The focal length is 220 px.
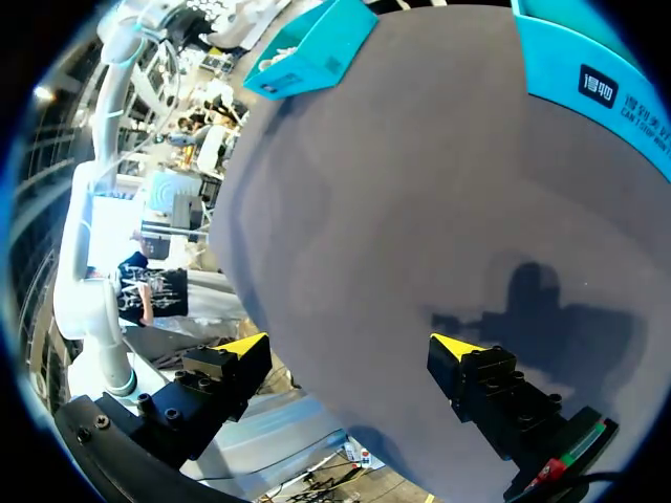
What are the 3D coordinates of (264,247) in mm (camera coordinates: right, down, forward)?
(-211, -24, 515)

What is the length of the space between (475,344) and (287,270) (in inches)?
14.54

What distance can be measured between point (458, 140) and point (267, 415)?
813 millimetres

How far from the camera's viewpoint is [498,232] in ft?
0.701

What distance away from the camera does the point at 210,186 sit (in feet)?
9.442

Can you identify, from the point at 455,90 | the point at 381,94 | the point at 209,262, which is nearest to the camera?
the point at 455,90

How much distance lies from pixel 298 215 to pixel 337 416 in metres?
0.410

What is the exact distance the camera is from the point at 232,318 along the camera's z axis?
151.5 centimetres

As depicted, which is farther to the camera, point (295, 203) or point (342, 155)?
point (295, 203)

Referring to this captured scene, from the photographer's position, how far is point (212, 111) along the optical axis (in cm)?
169.7

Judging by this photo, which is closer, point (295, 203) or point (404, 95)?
point (404, 95)

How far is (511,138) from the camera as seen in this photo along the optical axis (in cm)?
19.7

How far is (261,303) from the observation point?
51.0cm

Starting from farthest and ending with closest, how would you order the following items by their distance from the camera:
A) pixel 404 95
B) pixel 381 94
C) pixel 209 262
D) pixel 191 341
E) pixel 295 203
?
pixel 209 262
pixel 191 341
pixel 295 203
pixel 381 94
pixel 404 95

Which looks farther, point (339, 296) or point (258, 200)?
point (258, 200)

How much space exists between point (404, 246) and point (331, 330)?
0.187 meters

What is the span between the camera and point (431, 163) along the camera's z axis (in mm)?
270

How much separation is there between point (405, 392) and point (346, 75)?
2.102 feet

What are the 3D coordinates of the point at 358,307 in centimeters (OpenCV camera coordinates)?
(1.2, 7.6, 33.1)

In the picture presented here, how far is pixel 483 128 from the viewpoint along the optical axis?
0.721 ft

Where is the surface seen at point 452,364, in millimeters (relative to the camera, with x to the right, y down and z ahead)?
(45, 47, 82)

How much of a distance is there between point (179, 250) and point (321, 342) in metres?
4.991

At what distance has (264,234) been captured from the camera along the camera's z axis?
0.520 meters
